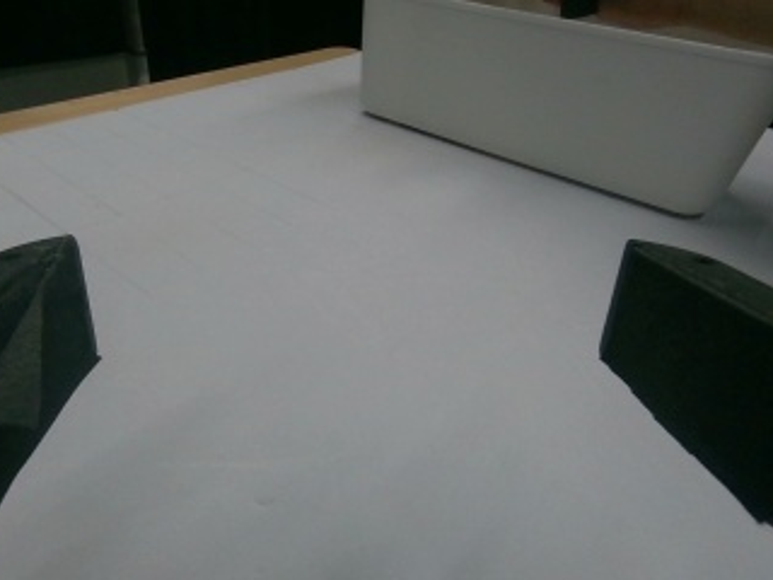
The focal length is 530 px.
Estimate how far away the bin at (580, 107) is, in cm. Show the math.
True span ≈ 25.6 cm
Opposite edges: (363, 52), (760, 137)
Span in pixels = √((760 − 363)² + (137 − 52)²) = 406 px
Depth = focal length × true span / span in pixels = 530 × 25.6 / 406 = 33.4 cm
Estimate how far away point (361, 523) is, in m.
0.153
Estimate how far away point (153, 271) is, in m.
0.246
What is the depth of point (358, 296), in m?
0.241
